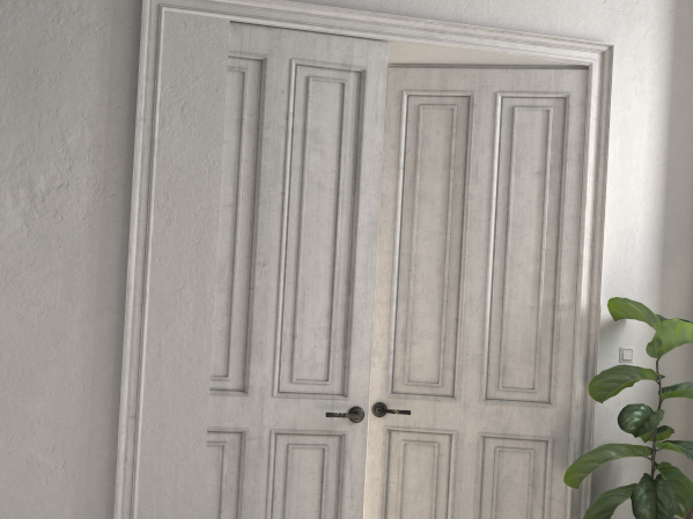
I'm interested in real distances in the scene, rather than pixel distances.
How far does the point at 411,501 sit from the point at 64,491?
1812 millimetres

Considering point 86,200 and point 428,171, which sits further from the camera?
point 428,171

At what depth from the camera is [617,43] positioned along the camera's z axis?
213 inches

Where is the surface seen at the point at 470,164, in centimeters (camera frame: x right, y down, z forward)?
(64, -49, 541)

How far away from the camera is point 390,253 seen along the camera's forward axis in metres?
5.44

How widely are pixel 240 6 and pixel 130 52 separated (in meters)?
0.56

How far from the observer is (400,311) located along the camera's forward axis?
5426 mm

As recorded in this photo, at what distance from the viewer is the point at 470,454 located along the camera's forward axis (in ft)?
17.4

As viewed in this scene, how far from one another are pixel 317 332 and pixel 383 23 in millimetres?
1533

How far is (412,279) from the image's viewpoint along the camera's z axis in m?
5.42

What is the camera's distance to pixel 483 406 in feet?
17.4

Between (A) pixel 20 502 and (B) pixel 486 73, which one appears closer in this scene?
(A) pixel 20 502

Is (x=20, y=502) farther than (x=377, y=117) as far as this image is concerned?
No

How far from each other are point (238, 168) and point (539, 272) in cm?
165

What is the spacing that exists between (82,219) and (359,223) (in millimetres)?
1310

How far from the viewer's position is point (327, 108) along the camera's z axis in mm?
5028

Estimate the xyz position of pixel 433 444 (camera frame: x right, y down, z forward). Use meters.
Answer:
(0.45, 0.97, 5.33)

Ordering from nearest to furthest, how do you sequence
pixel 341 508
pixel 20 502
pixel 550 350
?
pixel 20 502 → pixel 341 508 → pixel 550 350

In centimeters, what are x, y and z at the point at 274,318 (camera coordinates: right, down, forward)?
(-34, 28, 488)

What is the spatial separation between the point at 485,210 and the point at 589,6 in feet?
3.82

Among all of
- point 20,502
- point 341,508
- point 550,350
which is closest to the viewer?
point 20,502

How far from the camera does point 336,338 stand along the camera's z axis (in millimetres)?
4973

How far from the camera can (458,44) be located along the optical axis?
16.9ft
